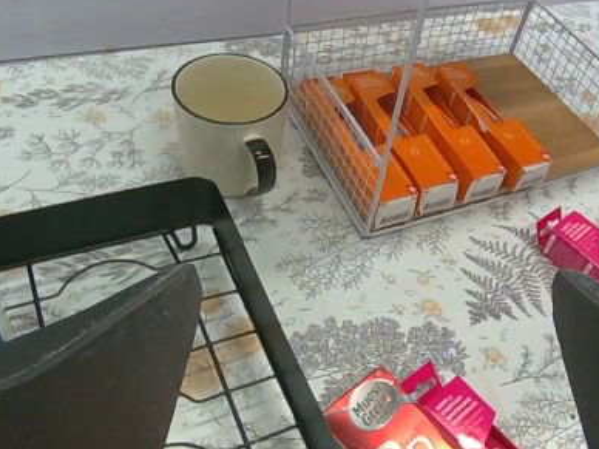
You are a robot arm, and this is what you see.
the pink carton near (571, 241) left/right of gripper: right
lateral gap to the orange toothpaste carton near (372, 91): 0.8 centimeters left
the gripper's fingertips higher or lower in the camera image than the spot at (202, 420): higher
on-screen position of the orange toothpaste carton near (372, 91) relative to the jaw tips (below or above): above
